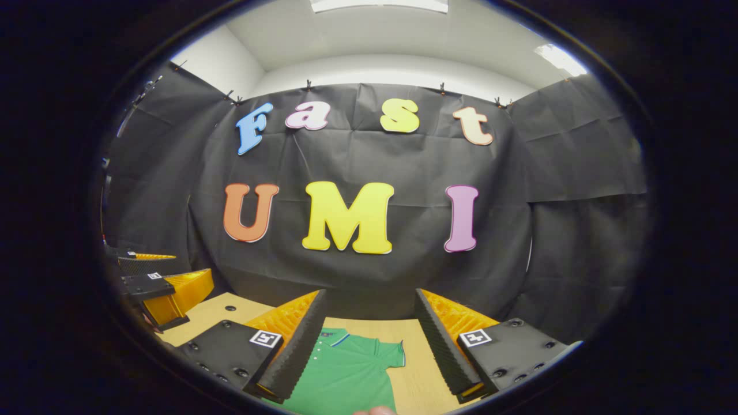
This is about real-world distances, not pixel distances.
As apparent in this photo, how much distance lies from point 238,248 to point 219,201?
0.973ft

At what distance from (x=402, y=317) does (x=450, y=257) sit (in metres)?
0.371

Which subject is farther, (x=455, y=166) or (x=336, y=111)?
(x=336, y=111)

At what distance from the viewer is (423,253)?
69.2 centimetres

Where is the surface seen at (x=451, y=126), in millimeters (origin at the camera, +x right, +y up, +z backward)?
(429, 509, -794)

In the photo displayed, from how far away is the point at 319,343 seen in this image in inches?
17.76

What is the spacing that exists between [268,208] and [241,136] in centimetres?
54.6

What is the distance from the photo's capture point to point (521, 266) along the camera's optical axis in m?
0.678

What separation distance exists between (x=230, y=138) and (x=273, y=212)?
62.1 centimetres

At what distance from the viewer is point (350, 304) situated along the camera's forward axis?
0.678 m

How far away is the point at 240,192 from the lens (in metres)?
0.715

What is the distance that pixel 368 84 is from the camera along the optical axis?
843 millimetres

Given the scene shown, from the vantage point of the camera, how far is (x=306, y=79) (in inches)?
35.20

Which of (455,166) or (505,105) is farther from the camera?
(505,105)

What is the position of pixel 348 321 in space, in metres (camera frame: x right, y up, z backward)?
(-0.088, -0.519, -0.648)

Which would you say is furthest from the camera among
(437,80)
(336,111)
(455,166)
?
(437,80)

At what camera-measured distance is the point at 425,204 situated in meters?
0.721

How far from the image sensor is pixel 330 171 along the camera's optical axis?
752mm

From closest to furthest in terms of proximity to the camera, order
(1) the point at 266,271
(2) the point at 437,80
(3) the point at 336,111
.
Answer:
(1) the point at 266,271 → (3) the point at 336,111 → (2) the point at 437,80

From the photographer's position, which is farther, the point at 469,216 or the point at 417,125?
the point at 417,125

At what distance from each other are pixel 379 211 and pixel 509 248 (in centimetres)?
67.1

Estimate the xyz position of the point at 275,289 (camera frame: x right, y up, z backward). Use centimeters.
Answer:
(-41.3, -38.0, -66.9)

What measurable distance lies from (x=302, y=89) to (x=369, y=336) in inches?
57.45
